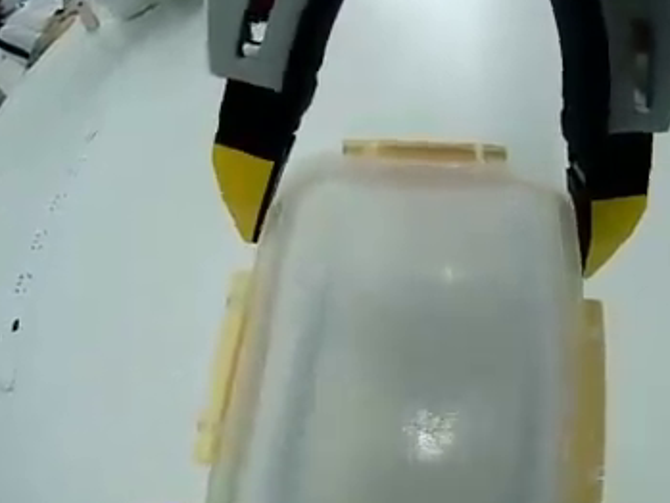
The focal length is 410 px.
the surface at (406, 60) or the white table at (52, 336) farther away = surface at (406, 60)
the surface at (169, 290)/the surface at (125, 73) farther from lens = surface at (125, 73)
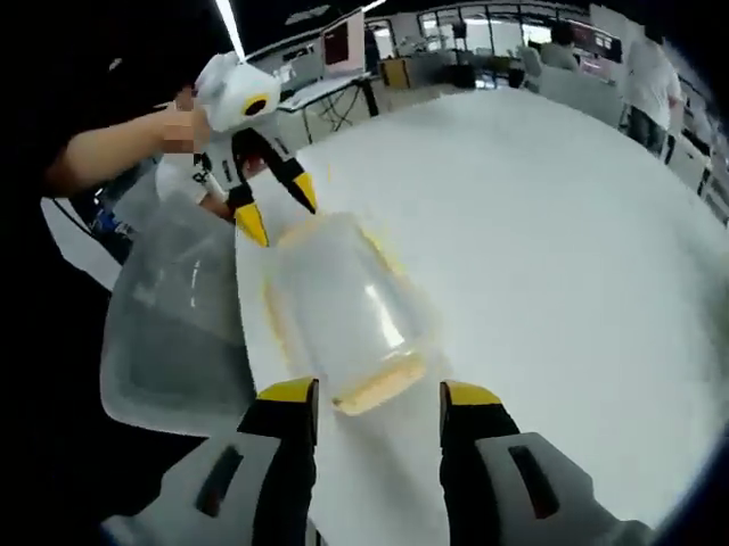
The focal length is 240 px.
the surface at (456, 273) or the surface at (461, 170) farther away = surface at (461, 170)
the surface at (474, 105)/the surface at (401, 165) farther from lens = surface at (474, 105)
